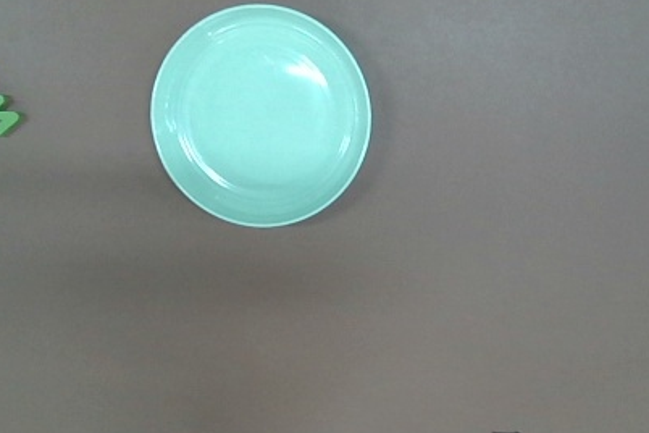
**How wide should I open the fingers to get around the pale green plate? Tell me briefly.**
19.7 cm, roughly.

